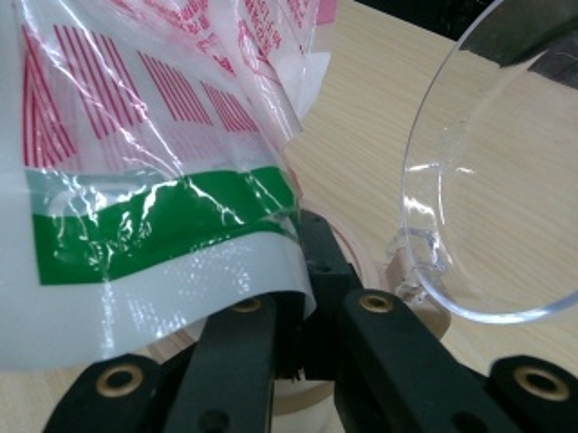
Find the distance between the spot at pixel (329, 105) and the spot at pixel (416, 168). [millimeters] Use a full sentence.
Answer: Measured point to point, the spot at pixel (329, 105) and the spot at pixel (416, 168) are 271 millimeters apart.
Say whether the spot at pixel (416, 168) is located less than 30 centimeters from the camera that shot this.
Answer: Yes
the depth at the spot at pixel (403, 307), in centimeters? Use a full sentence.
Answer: Along the camera's viewing axis, the spot at pixel (403, 307) is 7.6 centimeters out.
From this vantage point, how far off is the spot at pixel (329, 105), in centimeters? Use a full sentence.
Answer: The distance from the camera to the spot at pixel (329, 105) is 38.6 centimeters.
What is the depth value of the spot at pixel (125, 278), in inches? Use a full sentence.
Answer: In this image, the depth of the spot at pixel (125, 278) is roughly 2.8 inches.
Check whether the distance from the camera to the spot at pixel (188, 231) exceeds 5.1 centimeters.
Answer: Yes
